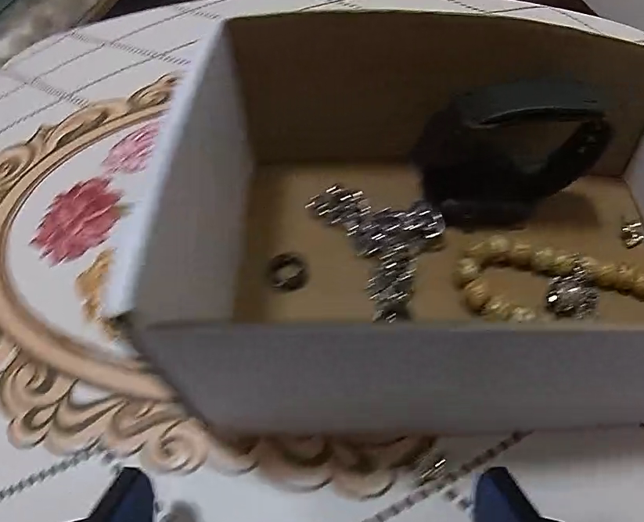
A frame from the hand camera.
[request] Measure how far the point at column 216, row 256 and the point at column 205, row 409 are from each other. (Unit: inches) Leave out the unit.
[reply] 1.9
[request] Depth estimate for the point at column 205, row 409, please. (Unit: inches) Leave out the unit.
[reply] 4.6
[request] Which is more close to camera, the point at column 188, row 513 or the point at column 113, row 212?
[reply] point at column 188, row 513
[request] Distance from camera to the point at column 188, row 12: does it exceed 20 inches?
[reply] No.
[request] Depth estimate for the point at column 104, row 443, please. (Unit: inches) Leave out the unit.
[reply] 5.3
